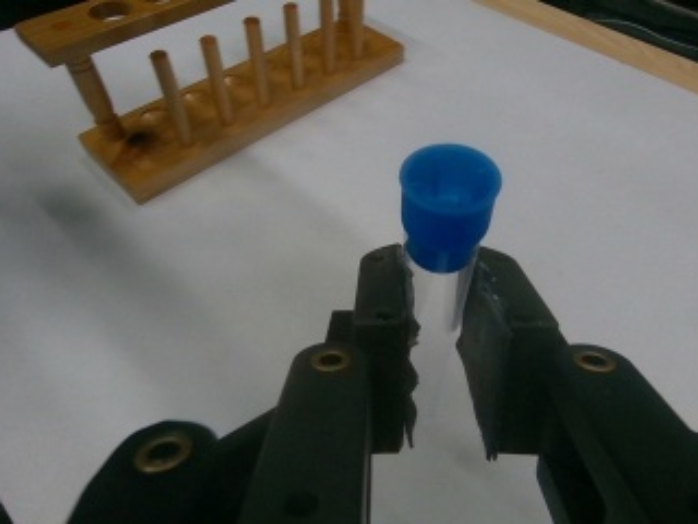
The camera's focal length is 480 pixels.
(1) The surface at x=690, y=415 is how far from the camera?
(A) 8 in
(B) 17 in
Solution: (A) 8 in
(2) Tell me the distance from the viewpoint to the surface at x=489, y=481.
(A) 15 in
(B) 8 in
Solution: (B) 8 in
(3) From where the camera stands, is the surface at x=598, y=55 or the surface at x=452, y=453 closer?
(A) the surface at x=598, y=55
(B) the surface at x=452, y=453
Solution: (B) the surface at x=452, y=453
(4) In the actual world, the surface at x=581, y=156 is how far from the surface at x=489, y=481?
(A) 18 in
(B) 9 in
Solution: (B) 9 in
(5) What's the camera's distance to the surface at x=581, y=156?
(A) 128 in
(B) 13 in
(C) 59 in
(D) 27 in
Solution: (B) 13 in
(6) how far between the surface at x=278, y=278 and the surface at x=690, y=415
(A) 5 in
(B) 8 in
Solution: (B) 8 in
(7) How far back from the lens is the surface at x=417, y=64?
(A) 23 in
(B) 15 in
Solution: (B) 15 in
